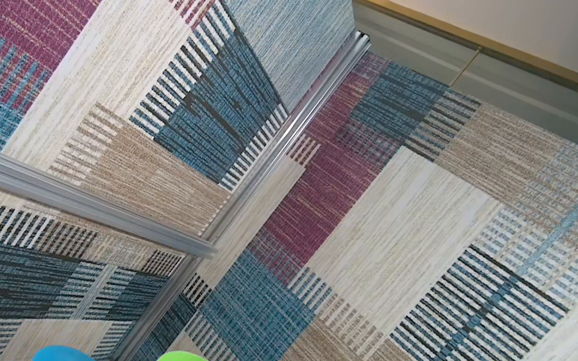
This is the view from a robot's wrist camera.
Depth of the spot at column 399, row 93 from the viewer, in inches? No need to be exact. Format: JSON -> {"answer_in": 36}
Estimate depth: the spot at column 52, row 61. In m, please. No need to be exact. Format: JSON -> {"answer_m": 0.42}
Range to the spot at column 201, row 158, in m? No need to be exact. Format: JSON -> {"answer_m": 0.76}
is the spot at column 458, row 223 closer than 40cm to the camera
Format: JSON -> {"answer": false}
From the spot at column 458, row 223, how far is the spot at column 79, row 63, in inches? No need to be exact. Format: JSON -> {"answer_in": 28}
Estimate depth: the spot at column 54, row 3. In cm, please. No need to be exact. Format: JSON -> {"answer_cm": 39}
